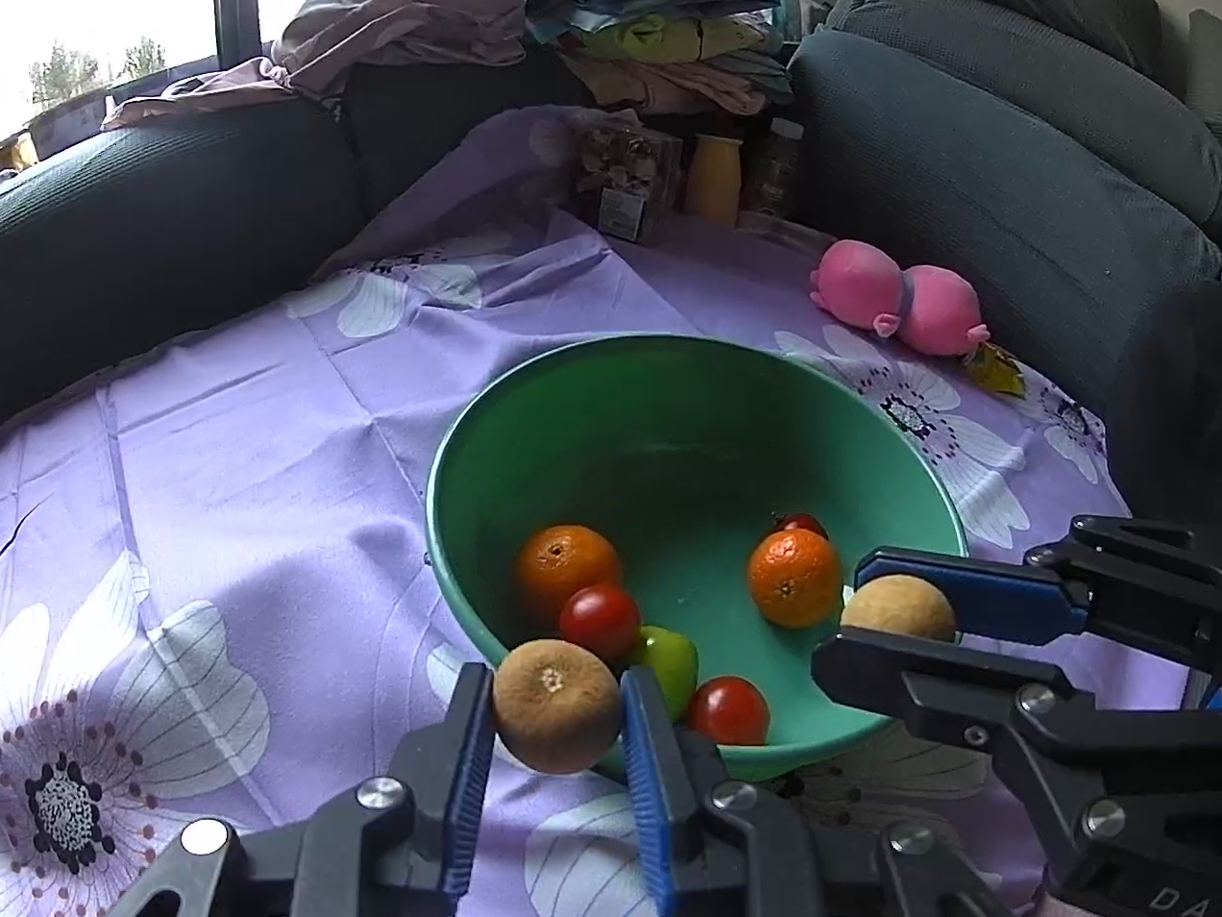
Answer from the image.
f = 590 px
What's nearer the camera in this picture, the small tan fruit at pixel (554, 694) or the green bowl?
The small tan fruit
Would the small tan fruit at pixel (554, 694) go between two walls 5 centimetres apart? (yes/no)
Yes
